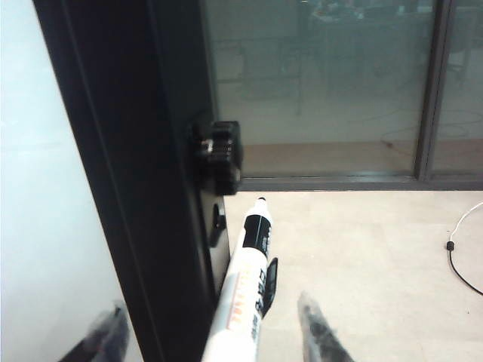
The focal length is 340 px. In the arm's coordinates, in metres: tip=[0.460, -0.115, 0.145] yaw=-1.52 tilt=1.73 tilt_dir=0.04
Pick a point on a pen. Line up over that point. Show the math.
Pen: at (245, 295)
Where the gripper would land: (215, 330)
Error right in the picture ≈ 0.008 m
Error up in the picture ≈ 0.014 m
Picture right, in the arm's axes = (cos(yaw), sin(yaw)) = (cos(-1.52), sin(-1.52)) = (0.051, -0.999)
Picture up, in the arm's axes = (-sin(yaw), cos(yaw)) = (0.999, 0.051)
Move = error right × picture right + error up × picture up = 0.008 × (0.051, -0.999) + 0.014 × (0.999, 0.051) = (0.014, -0.007) m
Target = tip + move = (0.460, -0.115) + (0.014, -0.007) = (0.474, -0.122) m
Distance to move = √(0.014² + (-0.007)²) = 0.016 m
Lined up before the move (within 0.02 m)? 0.016 < 0.02, so yes
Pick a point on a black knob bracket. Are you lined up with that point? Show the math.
Black knob bracket: at (219, 154)
Where the gripper would land: (215, 330)
Error right in the picture ≈ 0.004 m
Error up in the picture ≈ 0.016 m
Picture right, in the arm's axes = (cos(yaw), sin(yaw)) = (cos(-1.52), sin(-1.52)) = (0.051, -0.999)
Picture up, in the arm's axes = (-sin(yaw), cos(yaw)) = (0.999, 0.051)
Move = error right × picture right + error up × picture up = 0.004 × (0.051, -0.999) + 0.016 × (0.999, 0.051) = (0.016, -0.003) m
Target = tip + move = (0.460, -0.115) + (0.016, -0.003) = (0.476, -0.118) m
Distance to move = √(0.016² + (-0.003)²) = 0.016 m
Lined up (within 0.02 m)? 0.016 < 0.02, so yes
